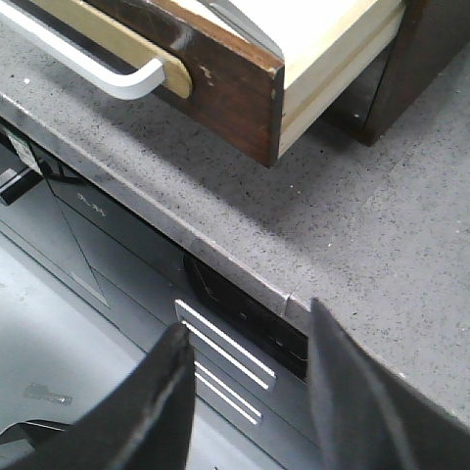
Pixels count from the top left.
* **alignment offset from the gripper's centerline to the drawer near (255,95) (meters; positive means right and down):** [0.001, -0.045]
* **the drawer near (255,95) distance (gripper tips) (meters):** 0.165
